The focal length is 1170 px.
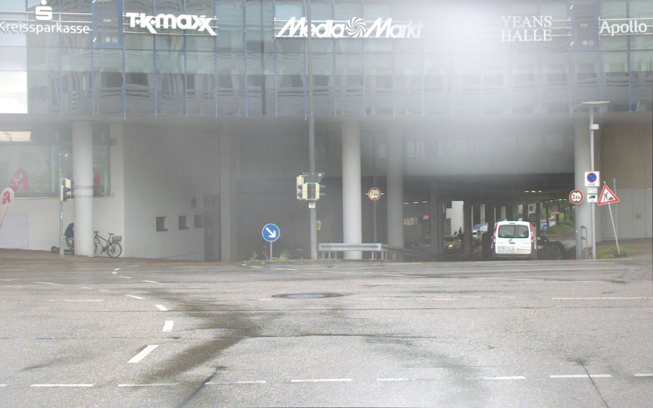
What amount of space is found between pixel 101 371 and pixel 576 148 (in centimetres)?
4741

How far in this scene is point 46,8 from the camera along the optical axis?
43215 millimetres

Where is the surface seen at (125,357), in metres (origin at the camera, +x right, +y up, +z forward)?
(-2.01, -1.58, 11.77)

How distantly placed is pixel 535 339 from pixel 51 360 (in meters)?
5.08

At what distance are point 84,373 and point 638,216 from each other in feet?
156

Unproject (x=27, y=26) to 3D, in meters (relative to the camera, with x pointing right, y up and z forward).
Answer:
(-10.99, 6.36, 43.07)

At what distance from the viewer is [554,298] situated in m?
18.2

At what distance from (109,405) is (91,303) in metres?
10.8

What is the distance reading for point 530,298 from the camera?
18.5 meters

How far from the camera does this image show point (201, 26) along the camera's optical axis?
45.1 metres

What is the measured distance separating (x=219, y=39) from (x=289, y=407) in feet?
127

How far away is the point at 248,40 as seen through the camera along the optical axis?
1821 inches

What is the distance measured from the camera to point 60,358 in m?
11.6

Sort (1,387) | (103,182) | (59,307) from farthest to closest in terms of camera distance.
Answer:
(103,182)
(59,307)
(1,387)

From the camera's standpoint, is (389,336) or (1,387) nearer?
(1,387)

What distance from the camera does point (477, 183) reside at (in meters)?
67.7

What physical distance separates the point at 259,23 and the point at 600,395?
38579 mm

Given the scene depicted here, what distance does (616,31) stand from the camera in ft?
155

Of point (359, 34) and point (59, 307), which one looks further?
point (359, 34)

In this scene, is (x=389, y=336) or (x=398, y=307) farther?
(x=398, y=307)

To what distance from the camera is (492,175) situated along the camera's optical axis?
6667cm

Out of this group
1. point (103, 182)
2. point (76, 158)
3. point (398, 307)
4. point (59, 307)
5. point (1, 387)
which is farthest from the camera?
point (103, 182)

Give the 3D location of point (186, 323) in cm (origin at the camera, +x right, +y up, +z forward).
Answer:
(-179, -158, 1506)
